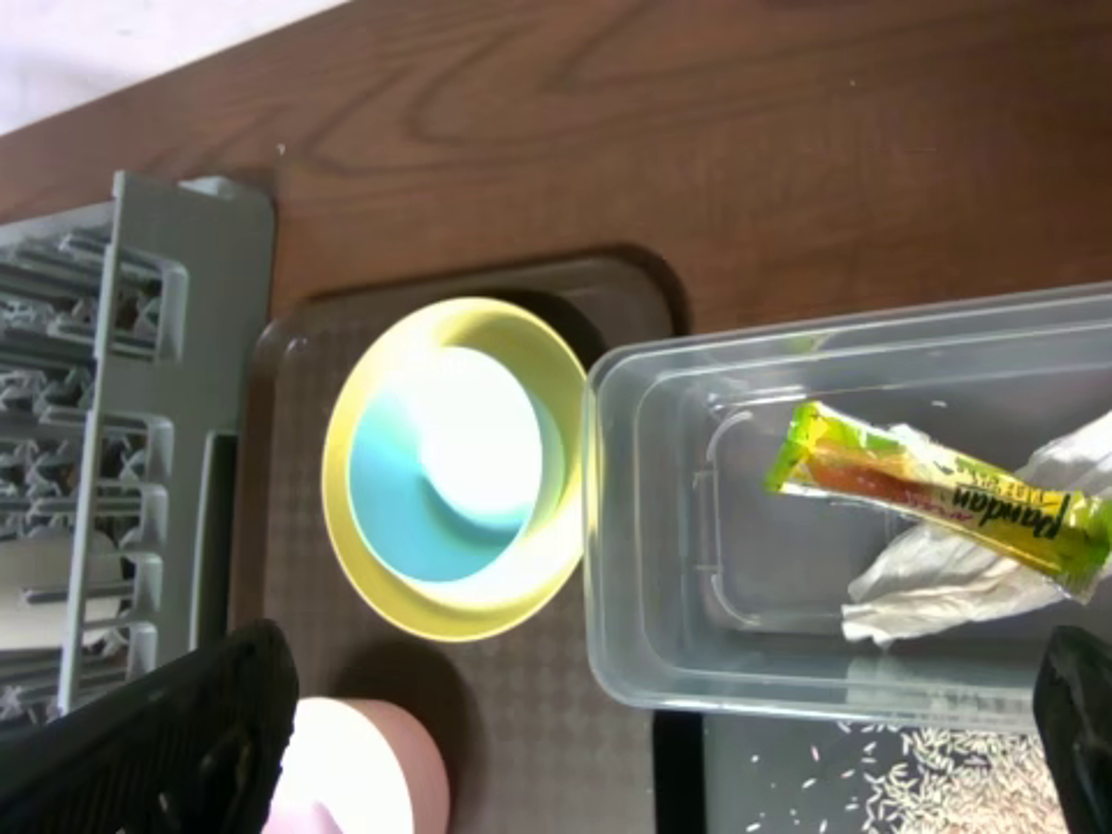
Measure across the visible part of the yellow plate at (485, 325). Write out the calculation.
Physical size ~ 18.5 cm
Edge pixels: (451, 302), (451, 640)
Apparent size = 640 - 302 = 338 px
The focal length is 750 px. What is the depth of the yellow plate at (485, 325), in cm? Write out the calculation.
Depth = focal length * physical size / apparent size = 750 * 18.5 / 338 = 41.1 cm
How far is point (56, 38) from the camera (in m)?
0.543
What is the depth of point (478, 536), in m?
0.411
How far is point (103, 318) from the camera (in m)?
0.415
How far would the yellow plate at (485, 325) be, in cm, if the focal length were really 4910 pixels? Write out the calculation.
Depth = focal length * physical size / apparent size = 4910 * 18.5 / 338 = 268.7 cm
